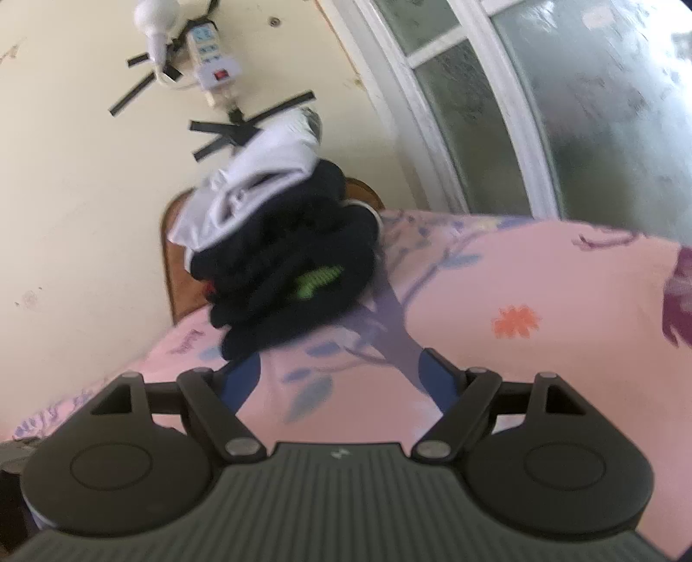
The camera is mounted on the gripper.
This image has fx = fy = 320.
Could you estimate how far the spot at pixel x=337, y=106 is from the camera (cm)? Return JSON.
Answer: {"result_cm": 44.0}
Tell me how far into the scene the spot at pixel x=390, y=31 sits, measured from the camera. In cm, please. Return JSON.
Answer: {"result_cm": 38.8}
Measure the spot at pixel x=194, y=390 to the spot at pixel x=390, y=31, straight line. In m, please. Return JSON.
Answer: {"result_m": 0.559}
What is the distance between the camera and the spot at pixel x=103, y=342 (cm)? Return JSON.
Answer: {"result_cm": 38.6}
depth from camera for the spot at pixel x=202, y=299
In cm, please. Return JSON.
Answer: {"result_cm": 41.0}
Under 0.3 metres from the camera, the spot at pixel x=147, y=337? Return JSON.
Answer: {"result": false}
